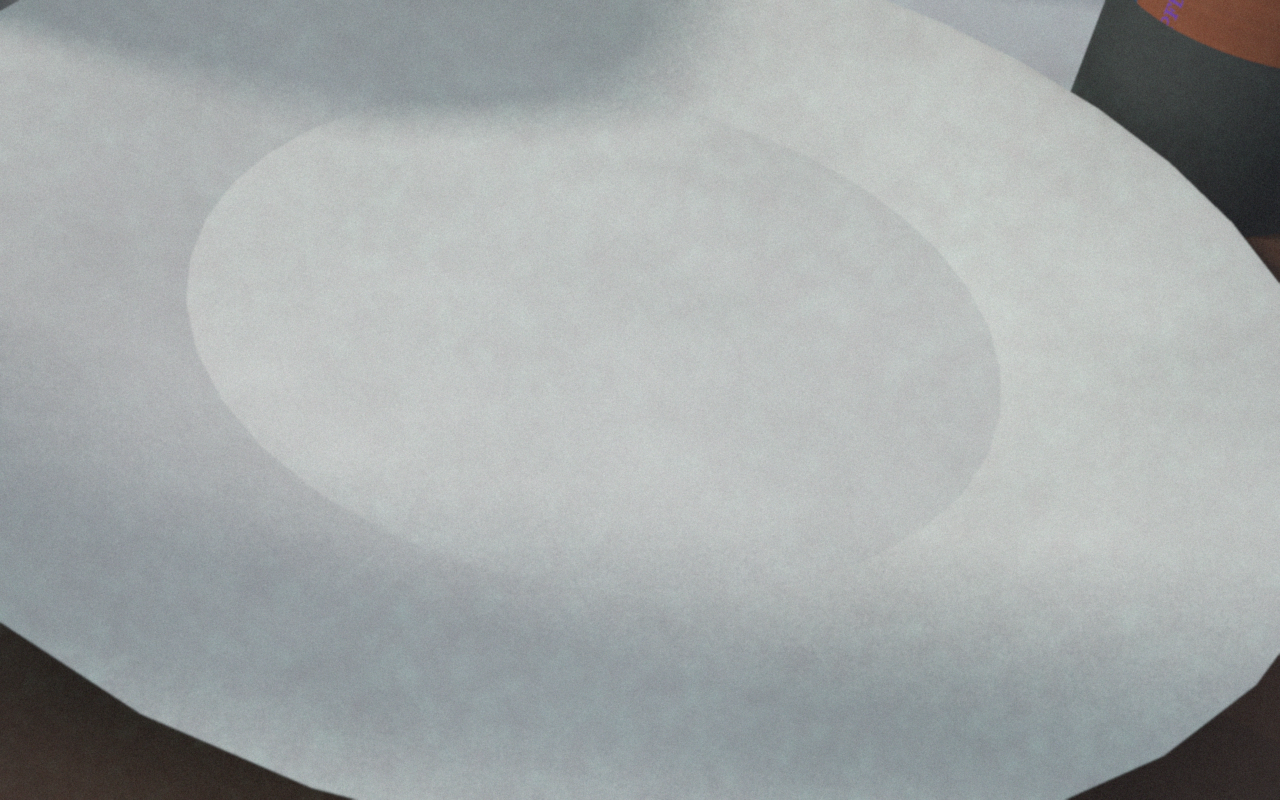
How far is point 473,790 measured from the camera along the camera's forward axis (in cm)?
18.0

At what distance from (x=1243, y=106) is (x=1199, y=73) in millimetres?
11

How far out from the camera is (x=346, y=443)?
0.792ft

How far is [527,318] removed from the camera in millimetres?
273

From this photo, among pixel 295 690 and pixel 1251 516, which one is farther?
pixel 1251 516

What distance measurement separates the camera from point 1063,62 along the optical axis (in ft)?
1.305

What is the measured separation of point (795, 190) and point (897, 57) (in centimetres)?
5.2

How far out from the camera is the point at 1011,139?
0.332m

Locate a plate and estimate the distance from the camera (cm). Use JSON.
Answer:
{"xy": [623, 400], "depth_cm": 26.0}

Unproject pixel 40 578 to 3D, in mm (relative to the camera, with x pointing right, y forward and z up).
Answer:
(-74, 194, -22)

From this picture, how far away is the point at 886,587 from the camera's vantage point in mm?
233

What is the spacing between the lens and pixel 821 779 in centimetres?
19.2

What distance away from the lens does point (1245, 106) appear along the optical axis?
1.065 feet

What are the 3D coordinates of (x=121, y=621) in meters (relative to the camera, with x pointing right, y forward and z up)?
(-0.063, 0.192, -0.027)

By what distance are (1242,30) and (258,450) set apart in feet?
0.695

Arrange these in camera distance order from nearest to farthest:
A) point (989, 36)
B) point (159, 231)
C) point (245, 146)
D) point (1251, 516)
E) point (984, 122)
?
point (1251, 516) < point (159, 231) < point (245, 146) < point (984, 122) < point (989, 36)

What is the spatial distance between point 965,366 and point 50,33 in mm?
181

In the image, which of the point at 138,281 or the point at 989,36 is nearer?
the point at 138,281
